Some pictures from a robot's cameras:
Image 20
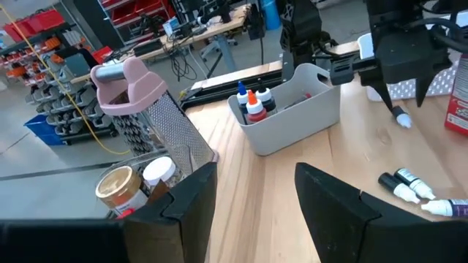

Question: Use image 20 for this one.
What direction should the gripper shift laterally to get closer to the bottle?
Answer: Right

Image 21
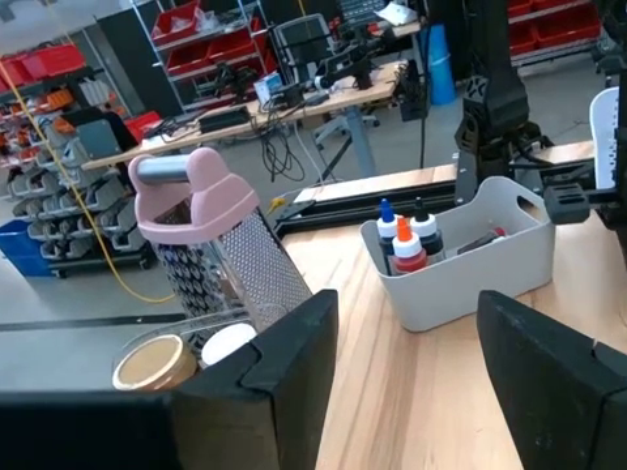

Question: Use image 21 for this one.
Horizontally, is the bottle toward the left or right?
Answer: Right

